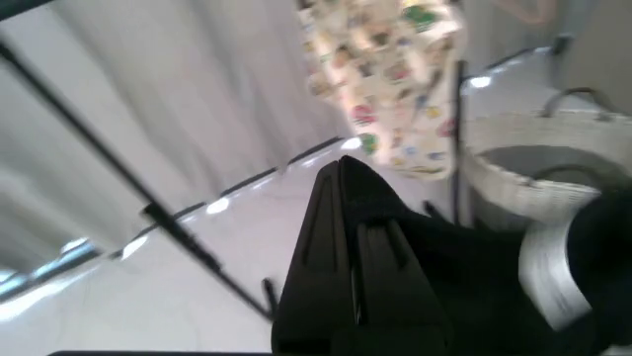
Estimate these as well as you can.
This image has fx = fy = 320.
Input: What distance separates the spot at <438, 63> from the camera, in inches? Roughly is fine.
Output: Depth: 19 inches.
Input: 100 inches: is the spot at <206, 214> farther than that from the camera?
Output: No
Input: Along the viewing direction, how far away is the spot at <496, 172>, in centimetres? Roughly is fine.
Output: Its depth is about 81 centimetres.
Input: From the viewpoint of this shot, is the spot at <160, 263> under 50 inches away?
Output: No
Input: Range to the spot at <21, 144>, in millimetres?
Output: About 1222 millimetres from the camera.
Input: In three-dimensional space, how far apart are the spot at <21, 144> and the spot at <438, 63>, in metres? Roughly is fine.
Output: Around 1.51 metres.
